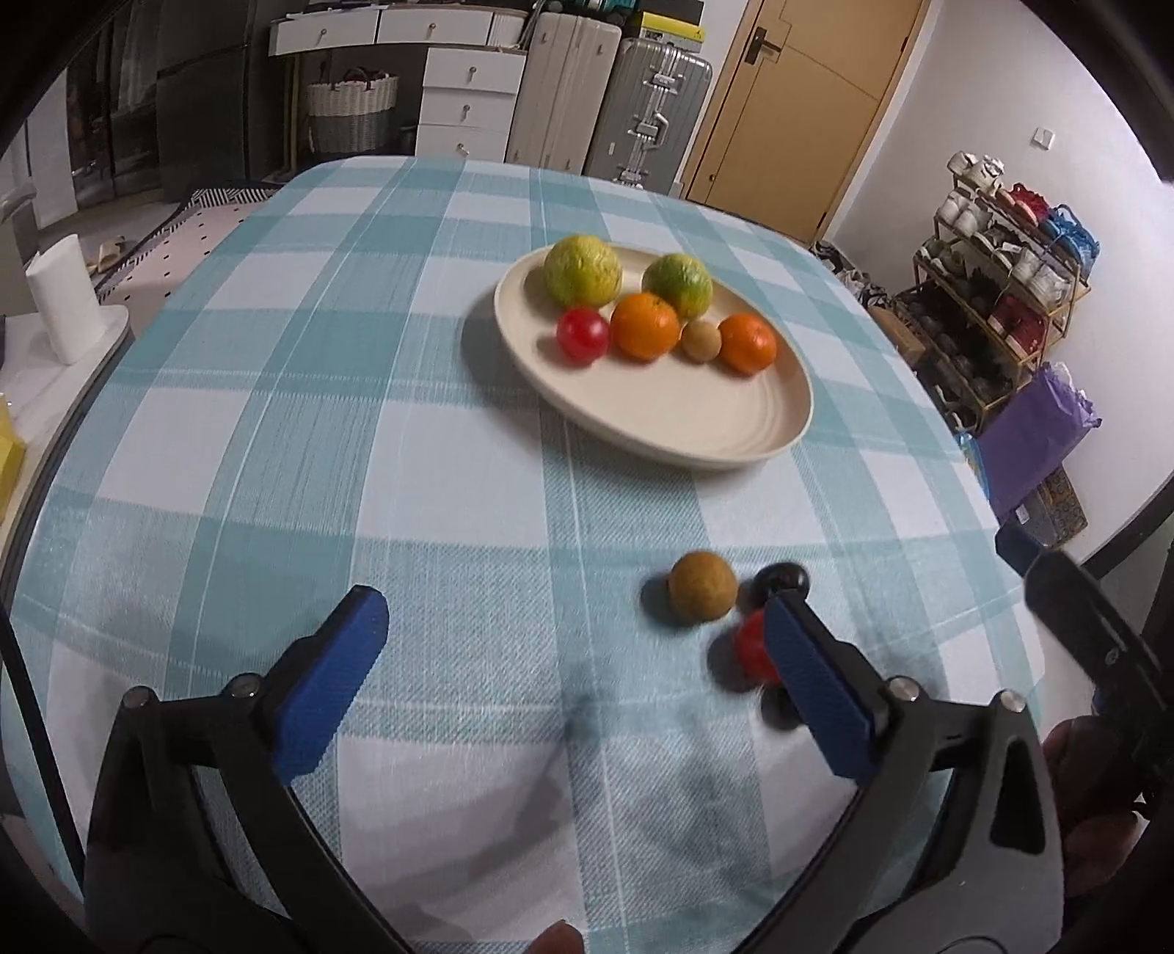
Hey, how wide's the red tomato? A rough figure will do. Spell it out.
thirty-three millimetres
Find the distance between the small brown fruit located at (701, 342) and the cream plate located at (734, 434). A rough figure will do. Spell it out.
sixty-nine millimetres
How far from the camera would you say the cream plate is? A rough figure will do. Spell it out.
two hundred seventy millimetres
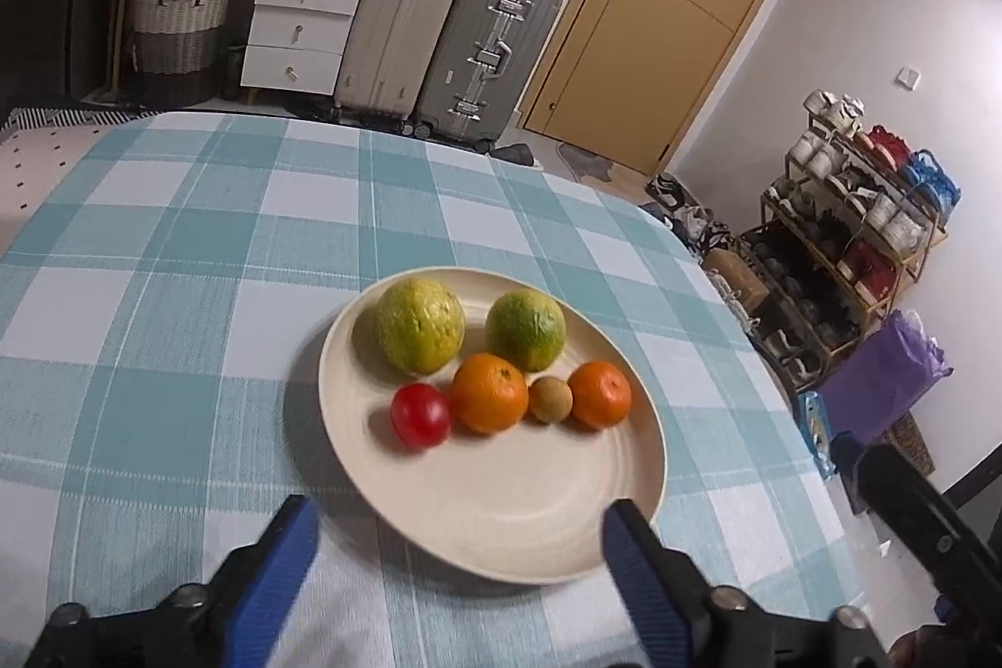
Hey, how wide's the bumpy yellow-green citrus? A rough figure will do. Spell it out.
fifty-three millimetres
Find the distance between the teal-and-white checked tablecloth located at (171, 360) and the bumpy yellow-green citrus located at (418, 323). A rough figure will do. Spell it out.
one hundred forty-nine millimetres
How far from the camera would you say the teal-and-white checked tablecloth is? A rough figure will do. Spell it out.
two hundred thirty-five millimetres
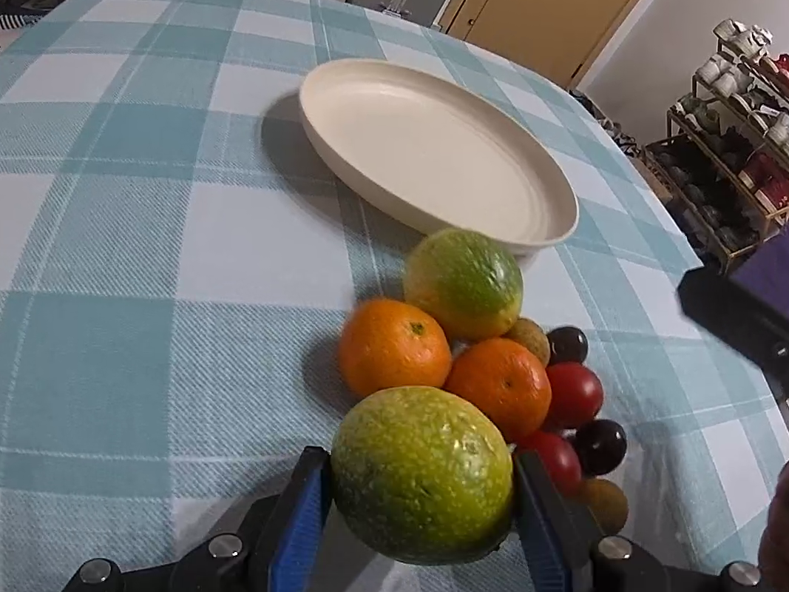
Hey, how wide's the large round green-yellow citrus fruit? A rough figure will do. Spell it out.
forty-five millimetres
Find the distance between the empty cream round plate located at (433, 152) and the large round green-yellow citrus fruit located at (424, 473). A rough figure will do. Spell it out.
two hundred ninety millimetres
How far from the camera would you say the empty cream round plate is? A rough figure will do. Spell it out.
three hundred thirty millimetres
